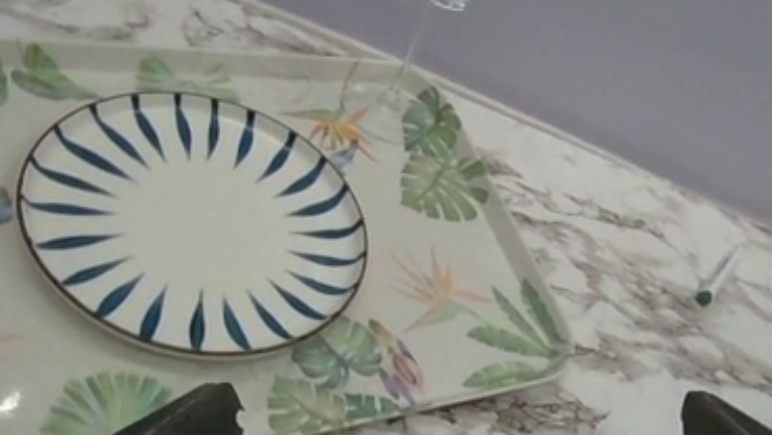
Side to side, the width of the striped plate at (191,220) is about 20.5 centimetres.
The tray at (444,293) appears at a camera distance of 57.1 centimetres.
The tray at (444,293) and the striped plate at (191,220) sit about 17.2 centimetres from each other.
